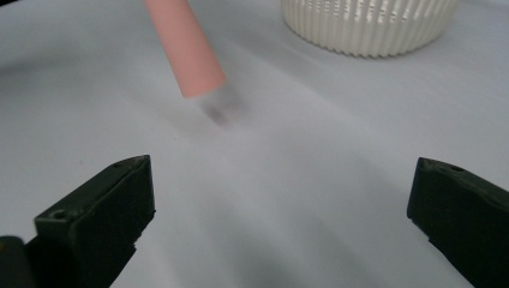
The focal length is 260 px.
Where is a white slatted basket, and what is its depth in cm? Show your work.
Location: (366, 28)
Edge pixels: (292, 28), (443, 28)
Span in the image = 443 - 292 = 151 px
Actual span ≈ 11.7 cm
Depth = focal length * actual span / span in the image = 260 * 11.7 / 151 = 20.1 cm
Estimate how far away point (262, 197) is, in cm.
14.7
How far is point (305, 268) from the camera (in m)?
0.122
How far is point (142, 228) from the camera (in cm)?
8.1
